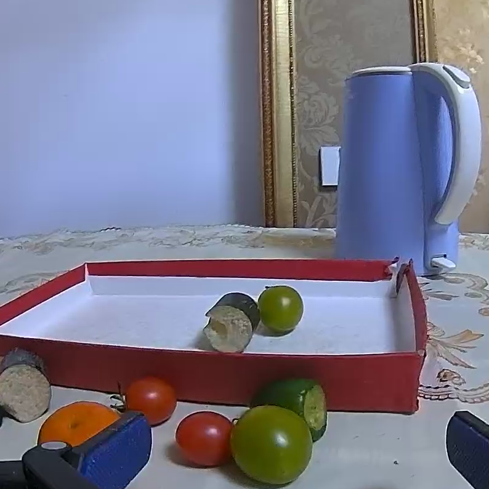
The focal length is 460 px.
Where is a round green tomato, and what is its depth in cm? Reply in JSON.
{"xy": [268, 438], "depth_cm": 18.0}
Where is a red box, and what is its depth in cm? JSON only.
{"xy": [105, 324], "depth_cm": 36.6}
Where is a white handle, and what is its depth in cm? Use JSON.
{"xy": [464, 108], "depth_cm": 39.1}
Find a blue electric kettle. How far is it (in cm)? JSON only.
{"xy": [409, 155], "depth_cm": 45.6}
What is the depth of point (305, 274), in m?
0.41
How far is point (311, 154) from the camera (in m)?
1.00
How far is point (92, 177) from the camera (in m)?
1.06
